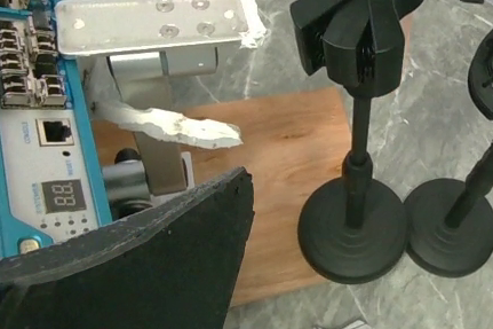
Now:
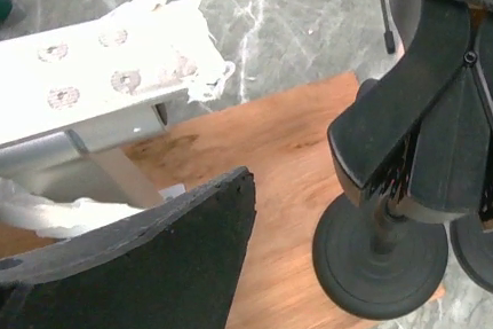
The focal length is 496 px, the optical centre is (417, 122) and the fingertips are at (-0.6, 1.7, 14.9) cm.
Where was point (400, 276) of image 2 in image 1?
[365, 248]
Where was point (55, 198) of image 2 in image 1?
[134, 106]
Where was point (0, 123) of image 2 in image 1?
[130, 38]
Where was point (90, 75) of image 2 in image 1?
[186, 22]
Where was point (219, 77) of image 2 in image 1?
[260, 36]
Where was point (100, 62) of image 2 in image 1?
[191, 16]
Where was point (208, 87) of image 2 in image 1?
[254, 40]
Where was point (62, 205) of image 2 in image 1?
[138, 110]
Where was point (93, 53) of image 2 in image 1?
[188, 10]
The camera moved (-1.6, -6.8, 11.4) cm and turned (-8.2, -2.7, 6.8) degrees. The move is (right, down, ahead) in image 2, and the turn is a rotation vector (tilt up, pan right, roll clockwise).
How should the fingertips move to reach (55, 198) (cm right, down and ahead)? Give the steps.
In image 1: (134, 106)
Lens distortion: small
With the camera's turn undone = (134, 106) rotated by (8.2, 2.7, -6.8) degrees = (157, 68)
Shift in y = 68 − 198 = -130 px
Pixels from centre = 68 − 122 = -54 px
Depth = (focal length × move down − pixels from centre × move ahead) / shift = (496 × (-6.8) − (-54) × 11.4) / (-130) = (-3372.8 − (-615.6)) / (-130) = -2757.2 / (-130) = 21.2 cm
Right of the camera ≈ -15.7 cm
Down from the camera ≈ 3.3 cm
Offset = (right, down, depth) − fingertips = (-15.7, 3.3, 21.2) − (-0.6, 1.7, 14.9) = (-15.1, 1.6, 6.3) cm
Between the fingers? no
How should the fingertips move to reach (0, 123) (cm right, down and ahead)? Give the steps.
In image 1: (130, 38)
Lens distortion: small
With the camera's turn undone = (130, 38) rotated by (8.2, 2.7, -6.8) degrees = (140, 0)
Shift in x = 140 − 0 = 140 px
Pixels from centre = 140 − 417 = -277 px
Depth = (focal length × move right − pixels from centre × move ahead) / shift = (496 × (-1.6) − (-277) × 11.4) / 140 = (-793.6 − (-3157.8)) / 140 = 2364.2 / 140 = 16.9 cm
Right of the camera ≈ -14.4 cm
Down from the camera ≈ 0.0 cm
Offset = (right, down, depth) − fingertips = (-14.4, 0.0, 16.9) − (-0.6, 1.7, 14.9) = (-13.8, -1.7, 2.0) cm
Between the fingers? no
